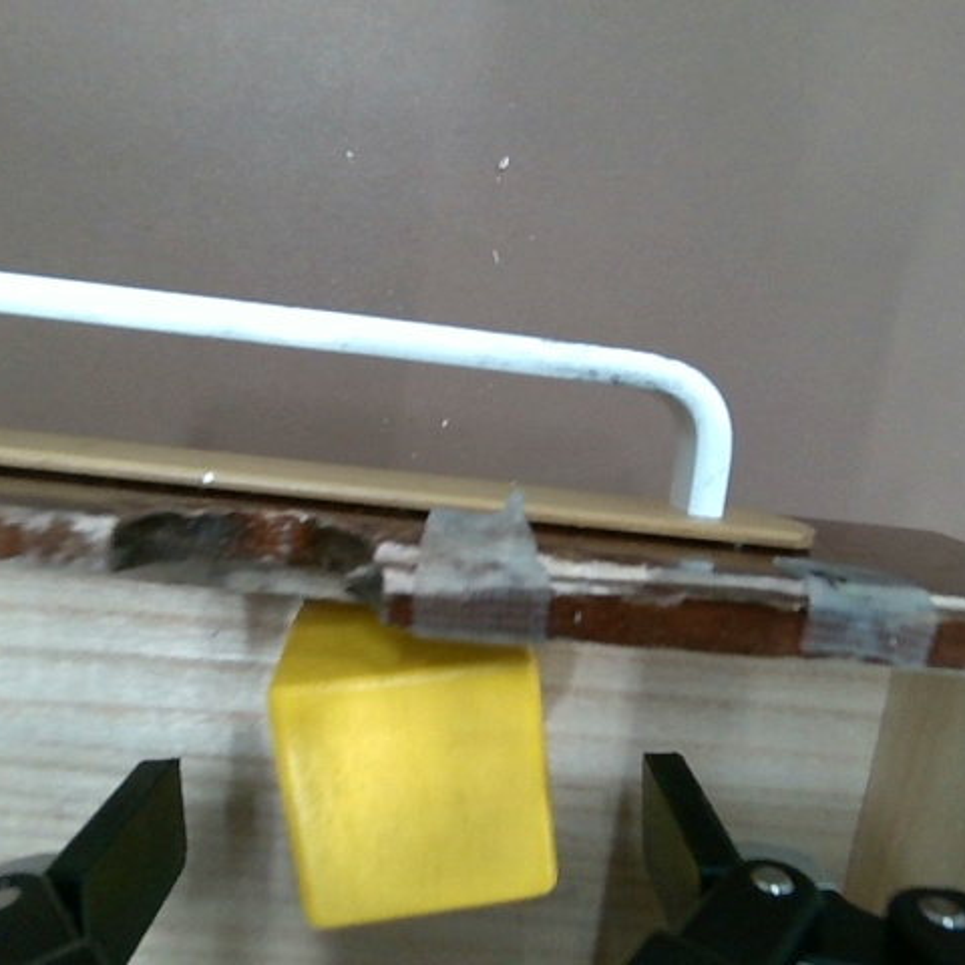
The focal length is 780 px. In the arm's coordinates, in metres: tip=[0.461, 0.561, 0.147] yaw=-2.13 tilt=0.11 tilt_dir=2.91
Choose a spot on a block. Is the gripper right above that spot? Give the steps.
Block: pixel (411, 760)
Where the gripper would land: (414, 768)
Gap right in the image ~ 0.000 m
Gap up in the image ~ 0.017 m
Image right, in the arm's axes = (cos(yaw), sin(yaw)) = (cos(-2.13), sin(-2.13)) = (-0.531, -0.848)
Image up, in the arm's axes = (-sin(yaw), cos(yaw)) = (0.848, -0.531)
Move = gap right * image right + gap up * image up = 0.000 * (-0.531, -0.848) + 0.017 * (0.848, -0.531) = (0.014, -0.009) m
Target = tip + move = (0.461, 0.561) + (0.014, -0.009) = (0.475, 0.552) m
Length of the move = sqrt(0.014**2 + (-0.009)**2) = 0.017 m
Lined up (within 0.02 m)? 0.017 < 0.02, so yes
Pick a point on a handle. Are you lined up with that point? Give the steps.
Handle: pixel (290, 328)
Where the gripper would land: (414, 768)
Gap right in the image ~ -0.020 m
Gap up in the image ~ 0.092 m
Image right, in the arm's axes = (cos(yaw), sin(yaw)) = (cos(-2.13), sin(-2.13)) = (-0.531, -0.848)
Image up, in the arm's axes = (-sin(yaw), cos(yaw)) = (0.848, -0.531)
Move = gap right * image right + gap up * image up = -0.020 * (-0.531, -0.848) + 0.092 * (0.848, -0.531) = (0.089, -0.032) m
Target = tip + move = (0.461, 0.561) + (0.089, -0.032) = (0.550, 0.529) m
Length of the move = sqrt(0.089**2 + (-0.032)**2) = 0.095 m
Lined up (within 0.02 m)? 0.095 >= 0.02, so no
